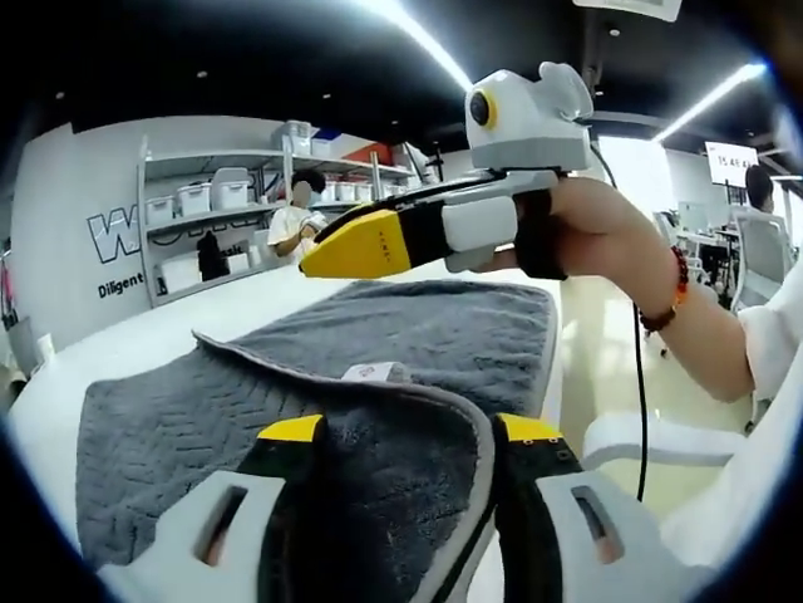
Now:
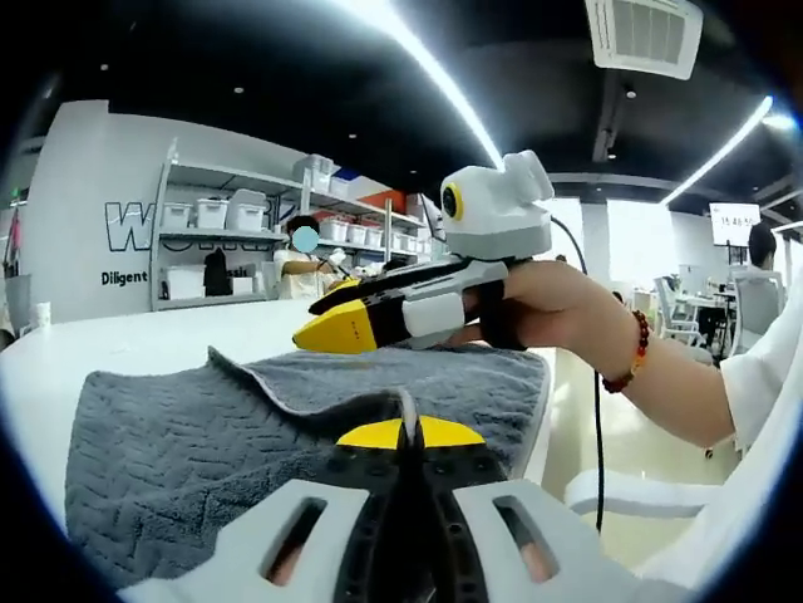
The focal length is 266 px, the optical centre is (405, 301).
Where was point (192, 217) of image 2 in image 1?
[176, 208]
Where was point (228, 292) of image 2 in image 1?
[225, 272]
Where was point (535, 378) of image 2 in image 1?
[540, 314]
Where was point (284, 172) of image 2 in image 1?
[262, 144]
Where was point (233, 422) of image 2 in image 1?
[219, 402]
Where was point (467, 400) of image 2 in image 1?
[466, 343]
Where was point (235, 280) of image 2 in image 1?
[230, 259]
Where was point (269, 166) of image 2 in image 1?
[245, 141]
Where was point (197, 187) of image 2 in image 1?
[176, 178]
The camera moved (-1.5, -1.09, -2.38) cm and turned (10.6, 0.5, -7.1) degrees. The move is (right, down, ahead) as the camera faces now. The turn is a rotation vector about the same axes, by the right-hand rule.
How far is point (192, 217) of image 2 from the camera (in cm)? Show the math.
In image 1: (176, 208)
Lens distortion: too large to triangulate
Depth by eye ≈ 161.4 cm
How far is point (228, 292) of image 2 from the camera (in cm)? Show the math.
In image 1: (225, 272)
Lens distortion: too large to triangulate
Depth by eye ≈ 210.7 cm
